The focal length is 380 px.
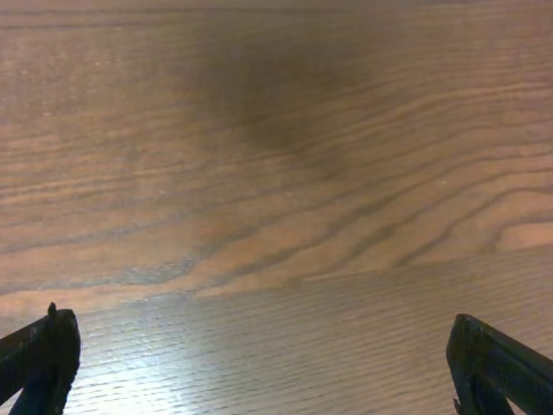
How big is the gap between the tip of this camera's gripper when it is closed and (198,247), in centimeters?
16.3

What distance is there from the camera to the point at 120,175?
247mm

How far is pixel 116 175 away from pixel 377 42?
0.692ft

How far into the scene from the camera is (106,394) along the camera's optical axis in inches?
9.29

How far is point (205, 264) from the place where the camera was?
25.0 cm

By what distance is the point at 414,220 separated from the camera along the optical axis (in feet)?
0.894

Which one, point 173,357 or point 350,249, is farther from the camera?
point 350,249

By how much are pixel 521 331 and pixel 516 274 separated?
0.041m

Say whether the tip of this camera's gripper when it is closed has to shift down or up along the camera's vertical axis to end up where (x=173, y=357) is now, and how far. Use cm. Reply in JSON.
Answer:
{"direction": "down", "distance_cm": 6.4}

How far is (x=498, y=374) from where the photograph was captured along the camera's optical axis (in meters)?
0.078

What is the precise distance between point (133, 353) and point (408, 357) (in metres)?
0.188

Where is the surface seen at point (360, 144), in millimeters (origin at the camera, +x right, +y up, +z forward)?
(60, 45, 271)

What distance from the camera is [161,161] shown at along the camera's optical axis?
0.251 m

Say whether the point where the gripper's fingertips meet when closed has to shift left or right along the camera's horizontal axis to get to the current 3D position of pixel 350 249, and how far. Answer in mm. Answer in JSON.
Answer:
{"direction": "right", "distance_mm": 56}

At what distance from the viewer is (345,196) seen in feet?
0.875

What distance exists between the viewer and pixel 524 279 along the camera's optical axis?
28.1 cm

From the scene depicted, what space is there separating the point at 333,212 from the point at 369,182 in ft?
0.112

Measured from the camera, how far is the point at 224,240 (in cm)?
25.3

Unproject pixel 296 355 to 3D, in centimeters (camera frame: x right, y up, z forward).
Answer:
(1.3, -10.1, 25.5)

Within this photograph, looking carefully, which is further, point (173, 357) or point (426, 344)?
point (426, 344)

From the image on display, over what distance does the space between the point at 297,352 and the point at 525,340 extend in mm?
169

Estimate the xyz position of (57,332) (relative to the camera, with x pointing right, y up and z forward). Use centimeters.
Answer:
(-5.1, -2.9, 8.4)

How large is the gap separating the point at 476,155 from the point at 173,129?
0.222m

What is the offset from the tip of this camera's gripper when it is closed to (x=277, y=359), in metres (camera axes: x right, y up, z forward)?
(0.004, -0.068, 0.158)
